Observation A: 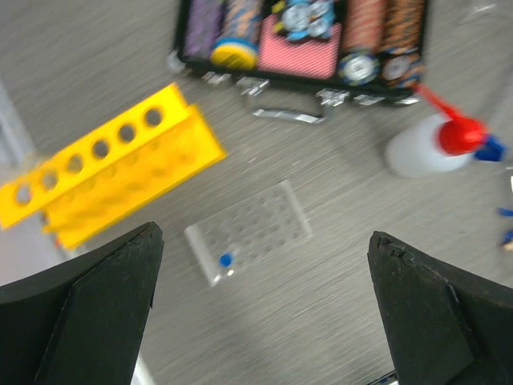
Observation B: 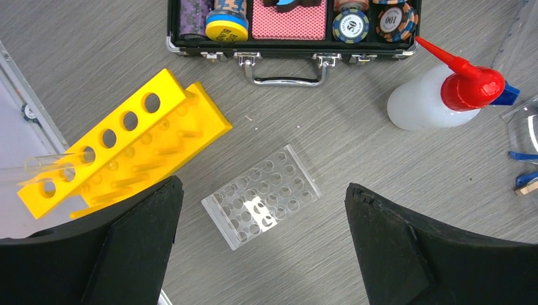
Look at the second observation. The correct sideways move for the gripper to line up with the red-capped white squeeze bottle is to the right.
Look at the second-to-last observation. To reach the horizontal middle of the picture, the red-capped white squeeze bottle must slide left.
